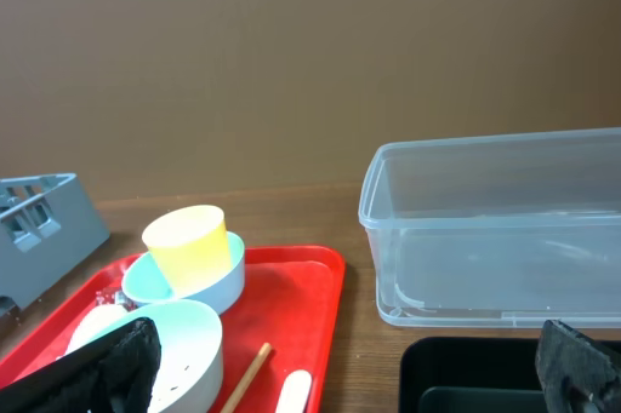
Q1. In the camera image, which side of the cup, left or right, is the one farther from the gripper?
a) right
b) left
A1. b

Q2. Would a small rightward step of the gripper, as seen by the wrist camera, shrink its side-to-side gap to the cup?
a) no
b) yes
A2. a

